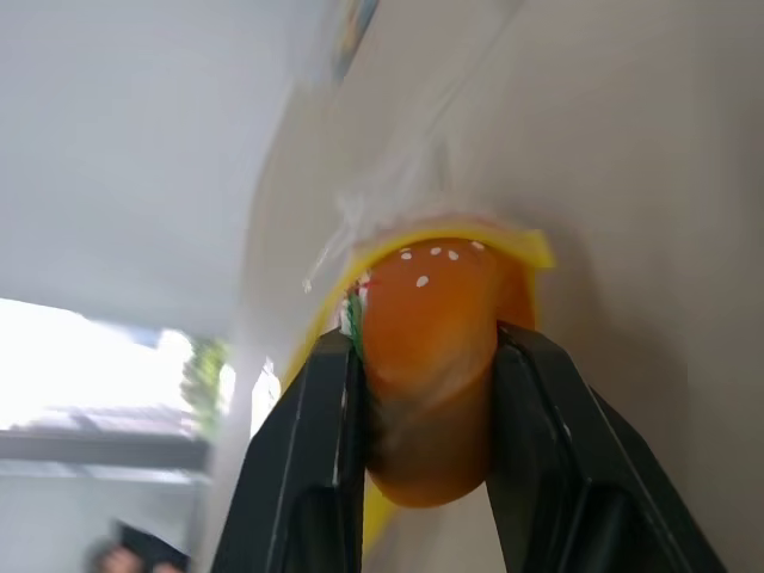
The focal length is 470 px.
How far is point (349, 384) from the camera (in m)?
0.068
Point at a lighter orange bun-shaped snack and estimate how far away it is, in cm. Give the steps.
Location: (436, 295)
Edges: (438, 238), (460, 495)
Apparent size = √((460 - 438)² + (495 - 238)²) = 258 px
Real size ≈ 4.3 cm
Depth = focal length × real size / apparent size = 470 × 4.3 / 258 = 7.8 cm
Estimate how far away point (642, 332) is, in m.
0.089
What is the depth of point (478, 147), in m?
0.153
